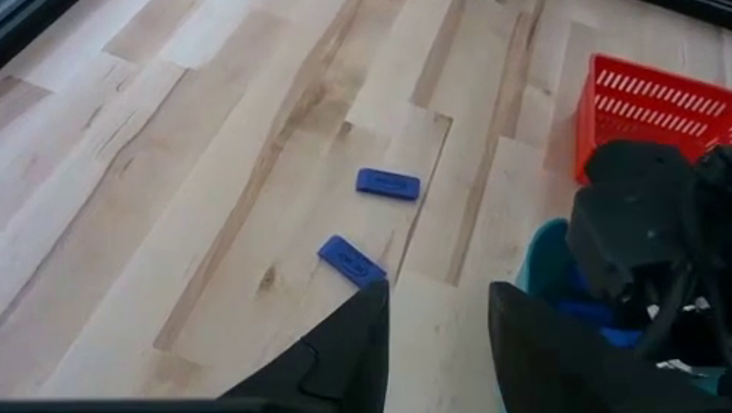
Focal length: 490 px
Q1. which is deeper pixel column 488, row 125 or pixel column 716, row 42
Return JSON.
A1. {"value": "pixel column 716, row 42"}

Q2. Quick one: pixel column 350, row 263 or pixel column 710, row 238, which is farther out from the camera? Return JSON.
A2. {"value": "pixel column 350, row 263"}

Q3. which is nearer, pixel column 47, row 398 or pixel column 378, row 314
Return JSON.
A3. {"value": "pixel column 378, row 314"}

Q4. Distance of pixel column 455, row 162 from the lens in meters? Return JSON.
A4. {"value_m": 0.407}

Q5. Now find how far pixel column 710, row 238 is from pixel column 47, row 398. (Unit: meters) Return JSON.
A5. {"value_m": 0.361}

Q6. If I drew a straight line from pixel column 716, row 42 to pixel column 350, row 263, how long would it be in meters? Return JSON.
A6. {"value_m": 0.509}

